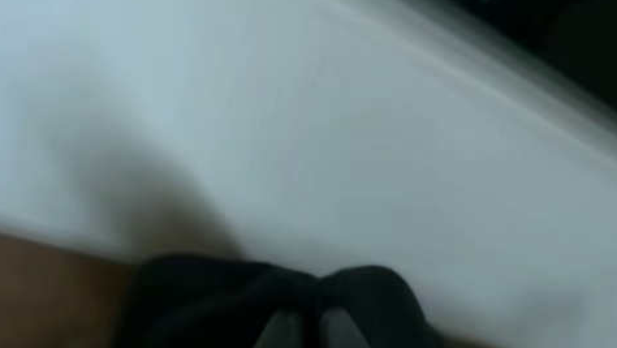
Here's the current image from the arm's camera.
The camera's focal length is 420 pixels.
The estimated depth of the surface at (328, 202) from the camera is 40.6 cm.
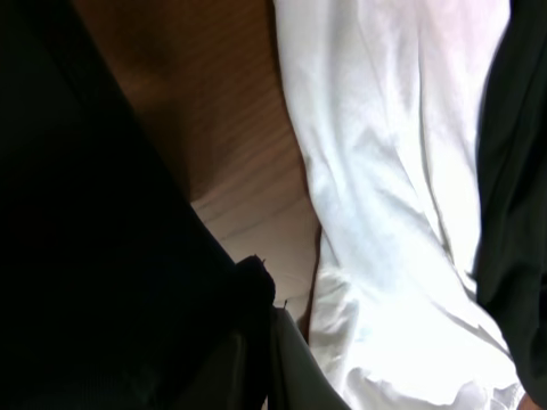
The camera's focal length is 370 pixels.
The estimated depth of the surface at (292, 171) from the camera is 20.6 cm.
